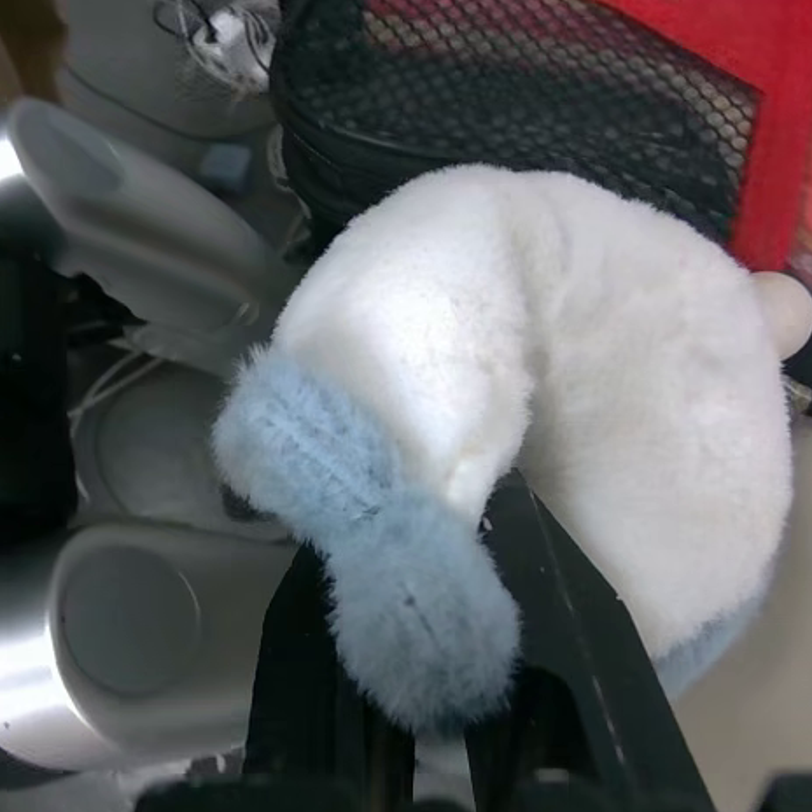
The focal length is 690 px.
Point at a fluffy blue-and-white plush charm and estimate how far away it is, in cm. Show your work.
Position in the image: (501, 321)
Endpoints: (291, 301), (749, 616)
Apparent size = sqrt((749 - 291)^2 + (616 - 301)^2) = 556 px
True size: about 7.7 cm
Distance = focal length * true size / apparent size = 690 * 7.7 / 556 = 9.6 cm
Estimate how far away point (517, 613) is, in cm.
6.6
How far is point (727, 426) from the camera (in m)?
0.096
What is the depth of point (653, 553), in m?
0.091
